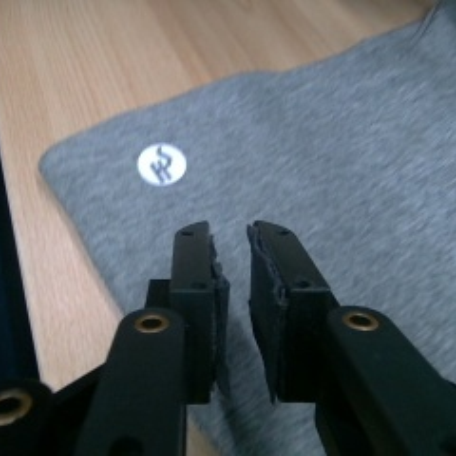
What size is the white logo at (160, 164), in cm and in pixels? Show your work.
Physical size ≈ 2.4 cm
Edges: (137, 164), (187, 164)
Size in pixels = 187 - 137 = 50 px
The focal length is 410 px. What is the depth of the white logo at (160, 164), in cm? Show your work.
Distance from the camera = focal length · physical size / size in pixels = 410 · 2.4 / 50 = 19.7 cm
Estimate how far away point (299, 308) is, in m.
0.077
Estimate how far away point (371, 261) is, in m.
0.183
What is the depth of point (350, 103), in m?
0.233
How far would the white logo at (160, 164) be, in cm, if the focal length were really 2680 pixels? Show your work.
Distance from the camera = focal length · physical size / size in pixels = 2680 · 2.4 / 50 = 128.6 cm
